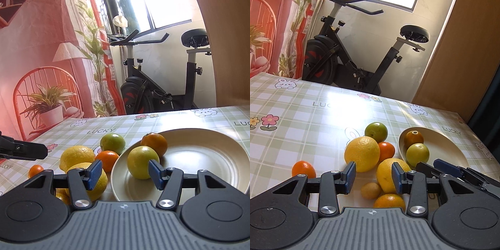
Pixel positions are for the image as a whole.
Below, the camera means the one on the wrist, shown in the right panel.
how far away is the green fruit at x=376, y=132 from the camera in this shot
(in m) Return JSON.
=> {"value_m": 0.282}
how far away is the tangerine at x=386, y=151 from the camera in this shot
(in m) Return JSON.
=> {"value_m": 0.259}
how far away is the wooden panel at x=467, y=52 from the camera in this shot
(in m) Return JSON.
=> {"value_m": 0.522}
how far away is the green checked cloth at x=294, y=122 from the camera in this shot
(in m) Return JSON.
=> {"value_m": 0.278}
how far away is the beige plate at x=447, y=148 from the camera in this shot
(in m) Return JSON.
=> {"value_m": 0.352}
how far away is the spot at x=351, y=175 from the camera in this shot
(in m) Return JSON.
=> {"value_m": 0.117}
